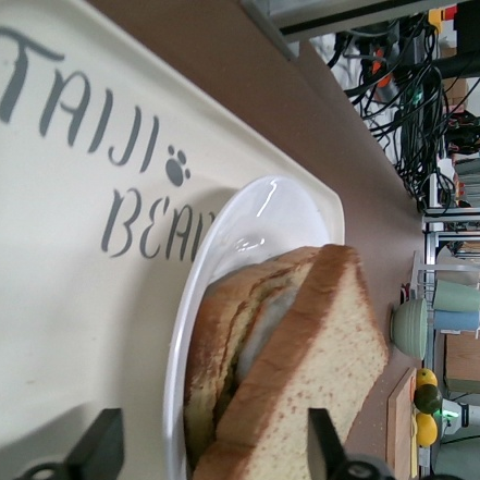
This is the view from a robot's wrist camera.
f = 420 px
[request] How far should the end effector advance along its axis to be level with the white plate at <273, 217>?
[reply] 10.3 cm
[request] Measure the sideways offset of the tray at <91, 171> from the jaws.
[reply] left by 4.8 cm
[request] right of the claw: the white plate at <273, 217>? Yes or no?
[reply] yes
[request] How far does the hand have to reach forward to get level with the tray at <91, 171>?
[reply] 0.9 cm
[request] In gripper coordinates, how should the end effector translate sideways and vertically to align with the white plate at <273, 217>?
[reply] right by 3.0 cm, up by 8.4 cm
